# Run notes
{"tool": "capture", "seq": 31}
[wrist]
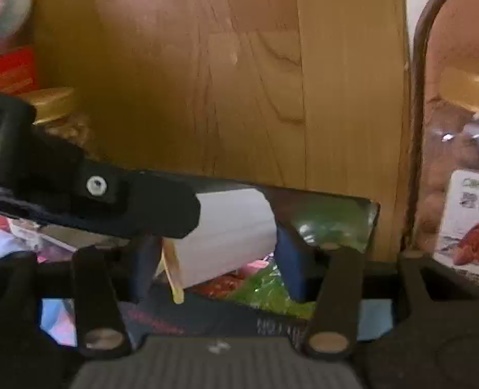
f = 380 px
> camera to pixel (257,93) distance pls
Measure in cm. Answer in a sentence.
It's about 32.0 centimetres away.
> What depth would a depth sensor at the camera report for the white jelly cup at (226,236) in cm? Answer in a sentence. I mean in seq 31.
Its depth is about 13.6 centimetres.
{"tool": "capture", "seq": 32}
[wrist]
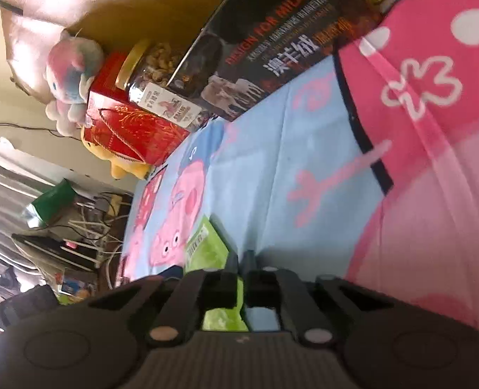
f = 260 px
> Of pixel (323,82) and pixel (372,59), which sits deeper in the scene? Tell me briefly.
Looks like pixel (323,82).
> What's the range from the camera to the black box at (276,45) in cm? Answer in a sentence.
I'd say 17.2 centimetres.
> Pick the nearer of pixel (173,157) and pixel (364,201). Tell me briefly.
Pixel (364,201), it seems.
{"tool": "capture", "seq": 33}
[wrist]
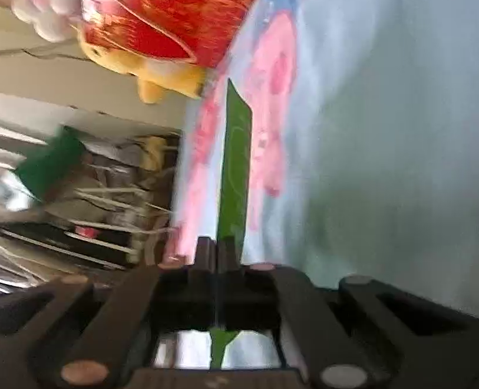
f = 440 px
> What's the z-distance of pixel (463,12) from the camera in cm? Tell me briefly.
About 10.8 centimetres.
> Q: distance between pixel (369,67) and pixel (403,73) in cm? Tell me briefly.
Around 2.8 centimetres, point to point.
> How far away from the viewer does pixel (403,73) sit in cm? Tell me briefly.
Looks like 14.0 centimetres.
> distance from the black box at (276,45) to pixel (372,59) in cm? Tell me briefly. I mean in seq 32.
Close to 7.6 centimetres.
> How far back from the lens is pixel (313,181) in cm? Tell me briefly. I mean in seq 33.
Roughly 20.6 centimetres.
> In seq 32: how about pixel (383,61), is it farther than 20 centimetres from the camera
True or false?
False.
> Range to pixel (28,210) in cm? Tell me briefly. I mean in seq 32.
Roughly 81.0 centimetres from the viewpoint.
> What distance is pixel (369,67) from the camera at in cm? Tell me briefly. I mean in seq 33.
16.5 centimetres, roughly.
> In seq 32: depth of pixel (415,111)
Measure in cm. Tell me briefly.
9.3 centimetres or so.
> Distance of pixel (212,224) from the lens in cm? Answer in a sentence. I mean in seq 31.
I'd estimate 13.4 centimetres.
